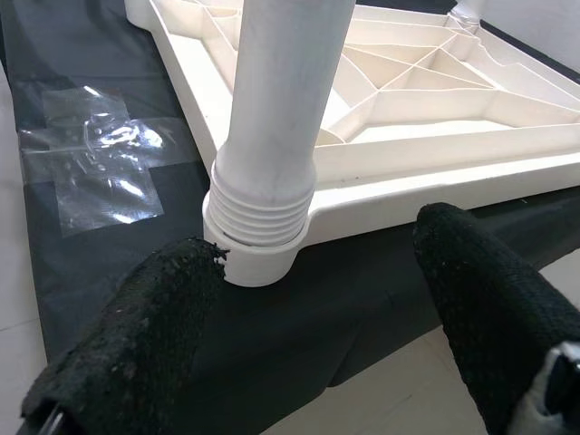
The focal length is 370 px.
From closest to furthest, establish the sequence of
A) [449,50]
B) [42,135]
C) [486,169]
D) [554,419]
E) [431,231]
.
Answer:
1. [554,419]
2. [431,231]
3. [42,135]
4. [486,169]
5. [449,50]

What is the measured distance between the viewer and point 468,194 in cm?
27.2

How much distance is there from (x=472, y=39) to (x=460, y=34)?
20 mm

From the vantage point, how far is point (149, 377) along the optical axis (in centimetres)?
6.1

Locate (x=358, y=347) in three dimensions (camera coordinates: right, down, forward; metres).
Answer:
(0.043, 0.086, 0.248)

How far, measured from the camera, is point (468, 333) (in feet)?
0.244

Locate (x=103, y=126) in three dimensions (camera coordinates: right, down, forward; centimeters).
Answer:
(-14.7, -7.2, 28.0)

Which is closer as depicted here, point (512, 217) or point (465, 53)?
point (512, 217)

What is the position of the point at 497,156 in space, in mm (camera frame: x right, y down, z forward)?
(192, -60, 346)

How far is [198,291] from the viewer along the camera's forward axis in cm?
8.6

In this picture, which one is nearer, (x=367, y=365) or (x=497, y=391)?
(x=497, y=391)

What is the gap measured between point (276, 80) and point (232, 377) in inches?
5.63

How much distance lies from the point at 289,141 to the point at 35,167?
0.628 feet

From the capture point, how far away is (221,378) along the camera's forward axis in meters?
0.182

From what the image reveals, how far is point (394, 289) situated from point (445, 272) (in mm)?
157

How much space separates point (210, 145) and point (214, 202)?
74 millimetres

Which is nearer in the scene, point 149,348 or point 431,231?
point 149,348

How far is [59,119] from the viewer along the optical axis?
10.74 inches

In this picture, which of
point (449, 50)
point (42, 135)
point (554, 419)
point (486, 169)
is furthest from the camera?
point (449, 50)

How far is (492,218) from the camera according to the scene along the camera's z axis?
0.983 feet

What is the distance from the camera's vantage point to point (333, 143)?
0.268m

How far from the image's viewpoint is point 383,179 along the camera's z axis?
28.3 cm

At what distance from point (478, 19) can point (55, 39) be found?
22.85 inches
